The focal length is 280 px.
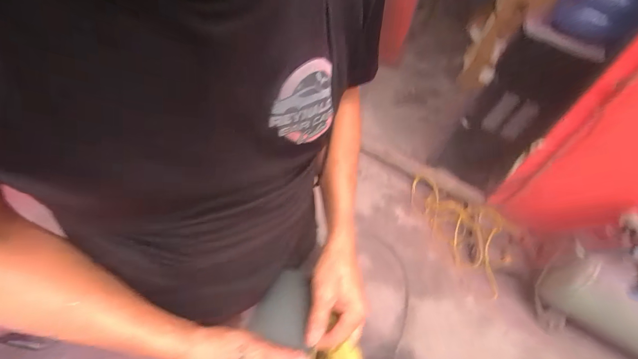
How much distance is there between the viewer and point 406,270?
1.44 m

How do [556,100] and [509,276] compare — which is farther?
[509,276]

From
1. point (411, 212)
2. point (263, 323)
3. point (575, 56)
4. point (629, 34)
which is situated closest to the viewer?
point (263, 323)

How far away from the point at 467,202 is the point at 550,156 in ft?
1.53

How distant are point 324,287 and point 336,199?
4.78 inches

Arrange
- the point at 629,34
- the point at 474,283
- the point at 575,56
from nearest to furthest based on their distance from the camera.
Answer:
the point at 629,34 → the point at 575,56 → the point at 474,283

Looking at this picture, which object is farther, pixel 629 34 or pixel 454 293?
pixel 454 293

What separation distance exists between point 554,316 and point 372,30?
1504 mm

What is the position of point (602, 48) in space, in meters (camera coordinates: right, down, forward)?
(1.044, -0.480, 1.043)

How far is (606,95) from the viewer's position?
1.06 m

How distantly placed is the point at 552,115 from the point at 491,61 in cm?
125.9

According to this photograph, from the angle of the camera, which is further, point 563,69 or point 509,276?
point 509,276

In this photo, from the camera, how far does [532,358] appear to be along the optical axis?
47.66 inches

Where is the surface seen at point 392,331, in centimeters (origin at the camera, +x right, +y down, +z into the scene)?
(31.8, 65.7, 122.7)

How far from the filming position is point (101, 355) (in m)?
1.09

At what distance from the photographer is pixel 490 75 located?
2.18 m

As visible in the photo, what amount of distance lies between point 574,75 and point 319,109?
138.1 cm

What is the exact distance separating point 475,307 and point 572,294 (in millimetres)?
363

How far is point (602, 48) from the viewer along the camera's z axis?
1.04 meters

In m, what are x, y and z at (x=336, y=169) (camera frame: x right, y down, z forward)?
(0.027, -0.014, 0.422)

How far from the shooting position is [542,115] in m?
1.24

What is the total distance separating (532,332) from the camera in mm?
1243

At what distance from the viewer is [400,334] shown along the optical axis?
1.21m
